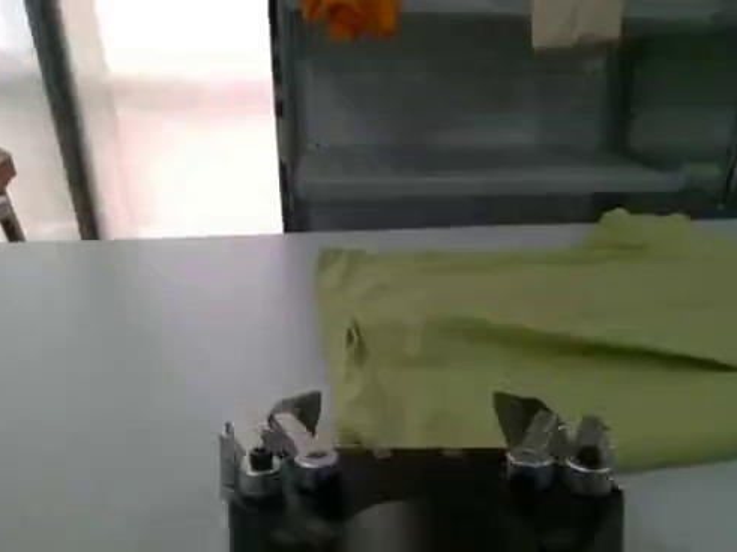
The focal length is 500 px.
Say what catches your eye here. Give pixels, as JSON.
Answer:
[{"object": "hem", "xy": [499, 435]}]

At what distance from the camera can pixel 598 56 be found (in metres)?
1.374

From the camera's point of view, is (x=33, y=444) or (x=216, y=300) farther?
(x=216, y=300)

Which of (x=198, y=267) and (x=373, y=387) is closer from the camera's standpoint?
(x=373, y=387)

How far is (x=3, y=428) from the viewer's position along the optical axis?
0.249 m

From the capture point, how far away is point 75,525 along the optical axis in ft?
0.639

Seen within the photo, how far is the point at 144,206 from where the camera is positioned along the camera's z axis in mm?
1632

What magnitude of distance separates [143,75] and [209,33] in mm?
241

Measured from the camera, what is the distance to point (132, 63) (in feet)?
4.839

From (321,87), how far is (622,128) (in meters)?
0.851

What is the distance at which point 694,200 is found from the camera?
1.128 meters

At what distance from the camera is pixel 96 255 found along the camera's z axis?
18.65 inches

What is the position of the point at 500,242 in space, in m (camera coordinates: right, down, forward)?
(0.137, -0.035, 0.511)

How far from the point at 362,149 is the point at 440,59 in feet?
1.043

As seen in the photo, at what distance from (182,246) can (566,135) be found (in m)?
1.279

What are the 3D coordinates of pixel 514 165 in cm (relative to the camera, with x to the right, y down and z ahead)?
(35.8, -27.1, 121.0)

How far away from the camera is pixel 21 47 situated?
4.789 feet

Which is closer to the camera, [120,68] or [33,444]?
[33,444]
